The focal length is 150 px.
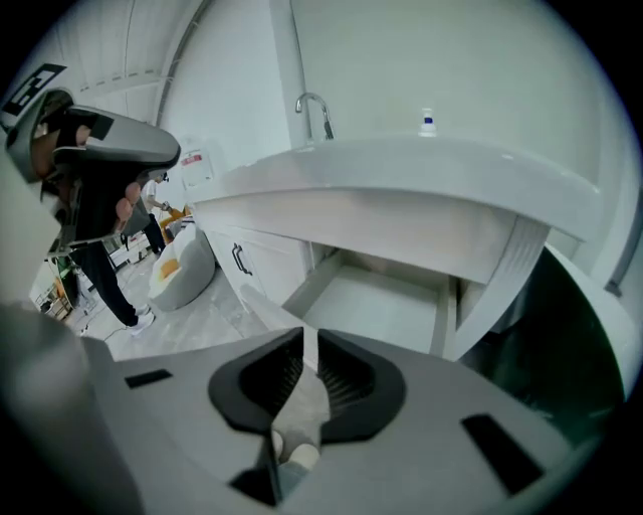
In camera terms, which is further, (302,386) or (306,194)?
(302,386)

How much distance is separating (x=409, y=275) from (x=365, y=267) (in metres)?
0.097

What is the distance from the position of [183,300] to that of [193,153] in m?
1.337

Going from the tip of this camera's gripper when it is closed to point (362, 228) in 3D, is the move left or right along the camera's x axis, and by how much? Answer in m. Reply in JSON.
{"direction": "right", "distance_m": 0.067}

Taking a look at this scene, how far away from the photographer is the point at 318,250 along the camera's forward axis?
12.05 inches

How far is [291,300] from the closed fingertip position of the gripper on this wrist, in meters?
0.164

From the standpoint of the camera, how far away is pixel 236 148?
0.884 metres

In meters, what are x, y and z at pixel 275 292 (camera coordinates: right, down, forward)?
(-0.134, 0.116, 0.481)

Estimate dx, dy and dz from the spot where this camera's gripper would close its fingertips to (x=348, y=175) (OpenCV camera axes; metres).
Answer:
(0.037, -0.131, 0.026)

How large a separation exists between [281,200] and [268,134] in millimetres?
768

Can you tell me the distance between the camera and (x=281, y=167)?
0.169m

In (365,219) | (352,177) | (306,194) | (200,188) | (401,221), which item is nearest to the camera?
(352,177)

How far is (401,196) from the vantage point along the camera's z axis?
0.142m

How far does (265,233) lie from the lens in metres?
0.337

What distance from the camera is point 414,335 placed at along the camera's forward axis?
0.217 metres

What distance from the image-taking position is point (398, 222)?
159 mm

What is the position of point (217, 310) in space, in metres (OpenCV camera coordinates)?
(-0.789, 0.425, 1.047)

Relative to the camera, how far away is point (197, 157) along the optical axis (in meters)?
1.015

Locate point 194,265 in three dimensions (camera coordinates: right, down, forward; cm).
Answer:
(-109.6, 7.2, 114.4)

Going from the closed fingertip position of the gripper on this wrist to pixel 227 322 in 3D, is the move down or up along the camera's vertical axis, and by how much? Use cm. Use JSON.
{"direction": "down", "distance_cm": 41.1}

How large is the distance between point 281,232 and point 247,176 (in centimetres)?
12.4

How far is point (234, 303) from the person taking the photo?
1.087m

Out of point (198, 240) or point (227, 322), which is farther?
point (198, 240)

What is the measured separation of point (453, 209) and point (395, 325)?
0.688 feet

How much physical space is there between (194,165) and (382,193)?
1.661 meters

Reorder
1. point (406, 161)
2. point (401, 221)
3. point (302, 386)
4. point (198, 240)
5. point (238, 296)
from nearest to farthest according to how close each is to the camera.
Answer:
point (406, 161) → point (401, 221) → point (302, 386) → point (238, 296) → point (198, 240)

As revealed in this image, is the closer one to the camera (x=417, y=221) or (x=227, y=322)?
(x=417, y=221)
